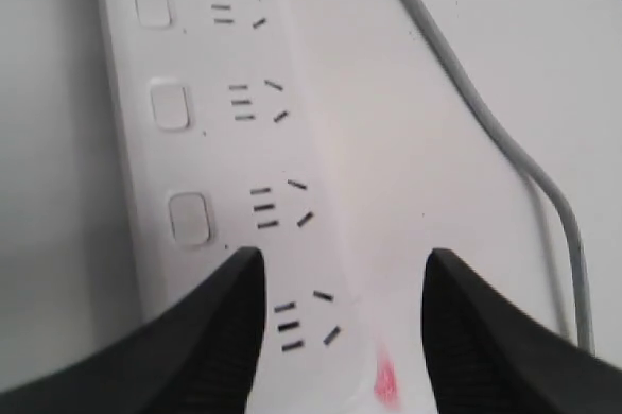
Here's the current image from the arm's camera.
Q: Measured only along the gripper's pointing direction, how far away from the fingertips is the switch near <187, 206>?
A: 6.1 centimeters
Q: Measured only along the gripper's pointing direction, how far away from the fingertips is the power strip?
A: 7.3 centimeters
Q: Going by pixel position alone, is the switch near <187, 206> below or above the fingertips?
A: above
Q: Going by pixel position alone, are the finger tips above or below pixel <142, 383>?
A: above
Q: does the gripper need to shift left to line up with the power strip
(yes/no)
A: yes
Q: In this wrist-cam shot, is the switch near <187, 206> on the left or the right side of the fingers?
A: left
